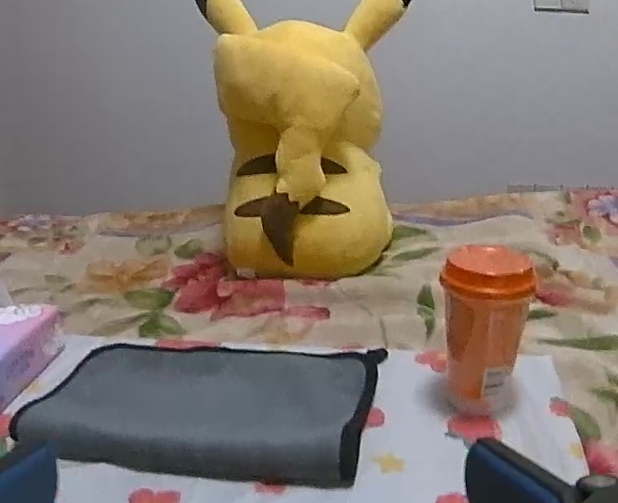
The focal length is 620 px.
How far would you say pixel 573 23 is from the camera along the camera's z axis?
1.597 m

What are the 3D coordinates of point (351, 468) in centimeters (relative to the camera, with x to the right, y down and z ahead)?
(3.3, 16.0, 44.2)

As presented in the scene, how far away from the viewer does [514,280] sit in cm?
46.9

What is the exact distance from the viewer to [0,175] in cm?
199.3

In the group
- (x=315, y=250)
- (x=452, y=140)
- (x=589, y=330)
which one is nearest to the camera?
(x=589, y=330)

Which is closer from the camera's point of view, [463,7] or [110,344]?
[110,344]

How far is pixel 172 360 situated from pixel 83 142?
1511 millimetres

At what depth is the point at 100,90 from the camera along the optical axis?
1847 millimetres

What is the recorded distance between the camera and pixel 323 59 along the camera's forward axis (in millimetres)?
779

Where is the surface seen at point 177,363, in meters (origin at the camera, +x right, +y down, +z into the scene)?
(-0.131, 0.111, 0.604)

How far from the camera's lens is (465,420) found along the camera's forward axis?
1.669 feet

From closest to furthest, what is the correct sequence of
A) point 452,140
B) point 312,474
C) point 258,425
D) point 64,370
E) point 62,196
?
1. point 312,474
2. point 258,425
3. point 64,370
4. point 452,140
5. point 62,196

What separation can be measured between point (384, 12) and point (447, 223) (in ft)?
1.189

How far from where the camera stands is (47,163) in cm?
195.4

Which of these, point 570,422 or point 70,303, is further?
point 70,303

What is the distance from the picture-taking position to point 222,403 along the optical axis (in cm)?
52.7

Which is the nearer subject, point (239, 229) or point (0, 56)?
point (239, 229)

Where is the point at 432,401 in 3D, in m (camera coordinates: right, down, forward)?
(0.112, 0.133, 0.539)

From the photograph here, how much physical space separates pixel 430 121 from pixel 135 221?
3.186ft

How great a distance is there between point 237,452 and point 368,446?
0.108 metres

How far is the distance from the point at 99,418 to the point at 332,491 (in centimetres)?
21.1

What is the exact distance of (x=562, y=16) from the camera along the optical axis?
159.7 centimetres

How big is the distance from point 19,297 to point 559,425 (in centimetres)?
74.9
